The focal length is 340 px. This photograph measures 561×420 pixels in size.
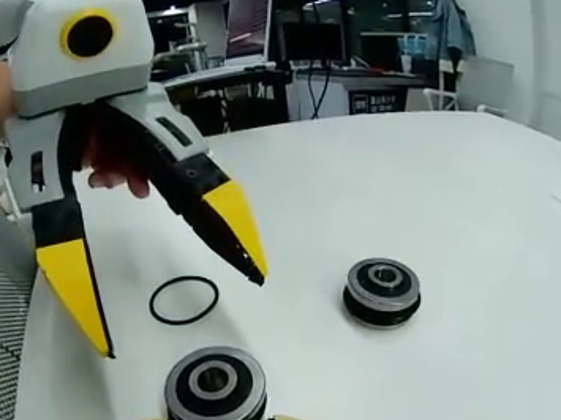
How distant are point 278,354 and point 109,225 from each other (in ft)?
0.726

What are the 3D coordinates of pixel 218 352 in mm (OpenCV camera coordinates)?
(-25, 61, 132)

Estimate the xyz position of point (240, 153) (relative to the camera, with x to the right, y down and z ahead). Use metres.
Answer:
(-0.053, -0.080, 0.467)

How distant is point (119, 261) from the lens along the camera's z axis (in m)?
0.233

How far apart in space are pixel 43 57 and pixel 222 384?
165mm

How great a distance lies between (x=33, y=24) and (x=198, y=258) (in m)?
0.185

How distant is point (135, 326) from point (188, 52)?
4.187 meters

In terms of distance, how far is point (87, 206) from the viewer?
342mm

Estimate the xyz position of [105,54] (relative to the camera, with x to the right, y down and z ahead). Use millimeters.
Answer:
(-80, -81, 137)

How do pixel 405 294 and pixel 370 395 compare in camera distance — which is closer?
pixel 370 395

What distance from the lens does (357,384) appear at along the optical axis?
0.442ft

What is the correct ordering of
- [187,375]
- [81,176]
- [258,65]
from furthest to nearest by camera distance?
1. [258,65]
2. [81,176]
3. [187,375]

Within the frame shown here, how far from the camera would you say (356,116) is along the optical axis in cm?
68.7

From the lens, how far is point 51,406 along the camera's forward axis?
114mm

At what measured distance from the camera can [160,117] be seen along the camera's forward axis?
0.169 m

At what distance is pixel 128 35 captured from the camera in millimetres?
139

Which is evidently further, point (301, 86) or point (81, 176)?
point (301, 86)

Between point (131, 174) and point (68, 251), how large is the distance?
8.9 cm

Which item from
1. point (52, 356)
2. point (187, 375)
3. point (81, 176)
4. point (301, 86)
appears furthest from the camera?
point (301, 86)

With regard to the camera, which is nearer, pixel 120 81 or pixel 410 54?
pixel 120 81

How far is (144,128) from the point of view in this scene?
0.160 m

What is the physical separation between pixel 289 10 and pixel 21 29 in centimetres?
489.6

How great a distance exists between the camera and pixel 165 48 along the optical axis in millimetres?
3613
